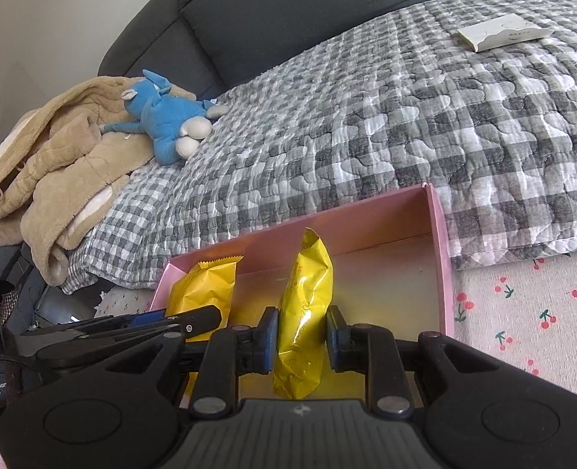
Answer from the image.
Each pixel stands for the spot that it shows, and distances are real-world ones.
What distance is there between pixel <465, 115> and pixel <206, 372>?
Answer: About 20.2 cm, straight-line.
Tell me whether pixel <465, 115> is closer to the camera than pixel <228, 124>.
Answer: Yes.
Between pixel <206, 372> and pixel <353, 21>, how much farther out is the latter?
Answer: 42.7 cm farther.
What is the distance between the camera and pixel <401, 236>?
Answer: Roughly 18.8 cm from the viewpoint.
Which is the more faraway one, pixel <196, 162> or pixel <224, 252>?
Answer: Pixel <196, 162> is farther.
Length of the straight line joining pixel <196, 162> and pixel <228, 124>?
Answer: Approximately 11.6 cm.
